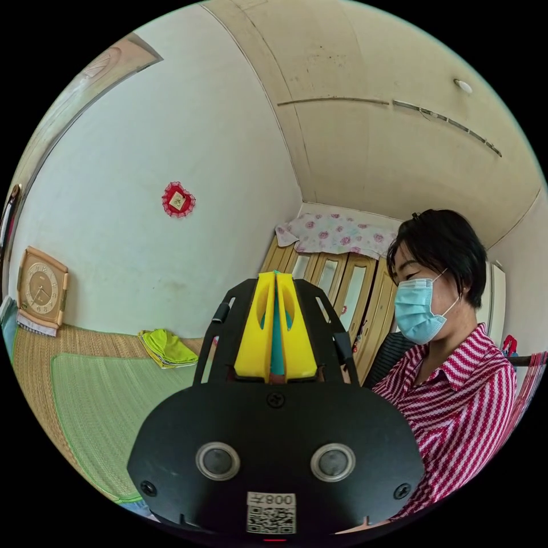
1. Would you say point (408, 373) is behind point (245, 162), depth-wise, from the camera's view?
No.
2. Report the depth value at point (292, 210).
2.48 m.
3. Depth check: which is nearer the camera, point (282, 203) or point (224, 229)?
Point (224, 229).
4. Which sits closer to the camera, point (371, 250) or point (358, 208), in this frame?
Point (371, 250).
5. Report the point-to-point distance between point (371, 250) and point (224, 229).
1.49 m.
